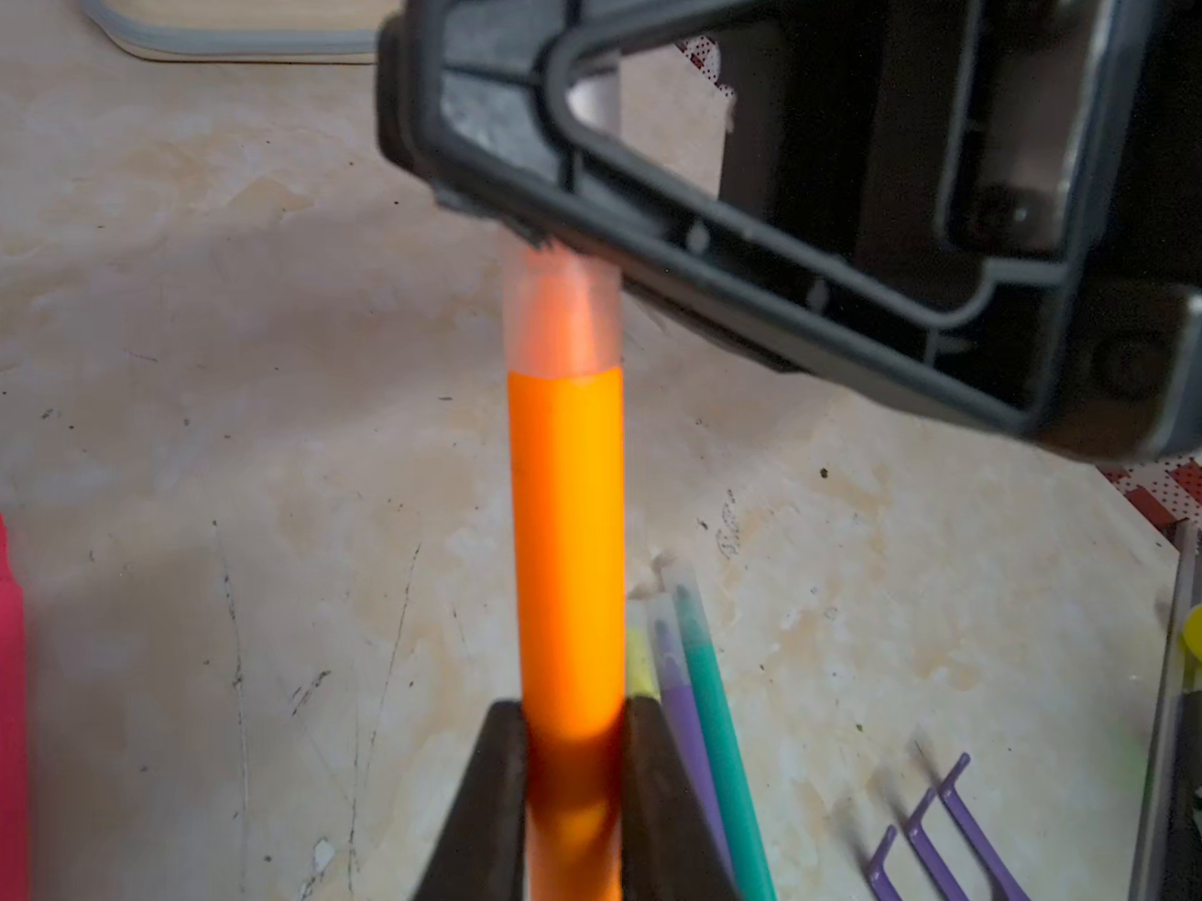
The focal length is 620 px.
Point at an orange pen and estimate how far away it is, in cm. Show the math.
Pixel: (563, 378)
Endpoints: (517, 591), (623, 589)
Size in the image = sqrt((623 - 517)**2 + (591 - 589)**2) = 106 px
Physical size ~ 1.3 cm
Depth = focal length * physical size / size in the image = 620 * 1.3 / 106 = 7.6 cm
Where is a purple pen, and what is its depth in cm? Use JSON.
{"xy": [673, 672], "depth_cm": 25.1}
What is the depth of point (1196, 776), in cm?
34.6
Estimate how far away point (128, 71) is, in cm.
33.5
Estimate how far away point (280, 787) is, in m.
0.190
